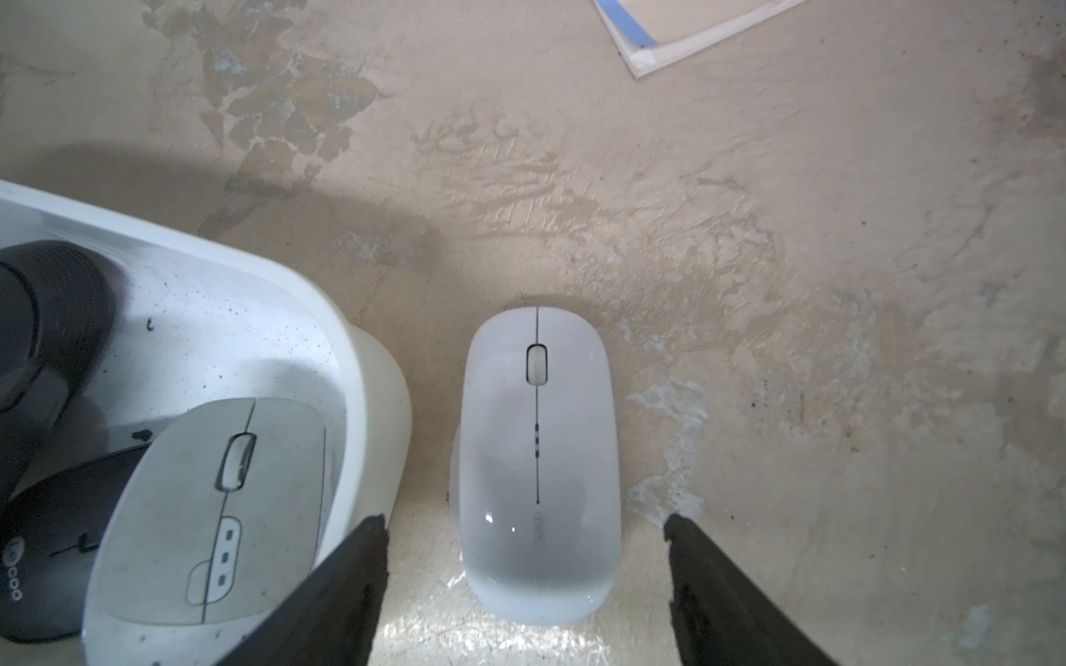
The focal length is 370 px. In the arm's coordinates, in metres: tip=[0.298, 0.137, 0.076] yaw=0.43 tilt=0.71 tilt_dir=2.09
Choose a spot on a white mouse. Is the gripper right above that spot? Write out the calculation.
White mouse: pixel (534, 456)
Going straight down, the gripper lands at: (536, 516)
Gap right in the picture ≈ -0.001 m
Gap up in the picture ≈ 0.018 m
Picture right, in the arm's axes = (cos(yaw), sin(yaw)) = (cos(0.43), sin(0.43)) = (0.909, 0.417)
Picture up, in the arm's axes = (-sin(yaw), cos(yaw)) = (-0.417, 0.909)
Move = gap right · picture right + gap up · picture up = -0.001 · (0.909, 0.417) + 0.018 · (-0.417, 0.909) = (-0.008, 0.016) m
Target = tip + move = (0.298, 0.137) + (-0.008, 0.016) = (0.290, 0.153) m
Length of the move = √((-0.008)² + 0.016²) = 0.018 m
Lined up (within 0.02 m)? 0.018 < 0.02, so yes
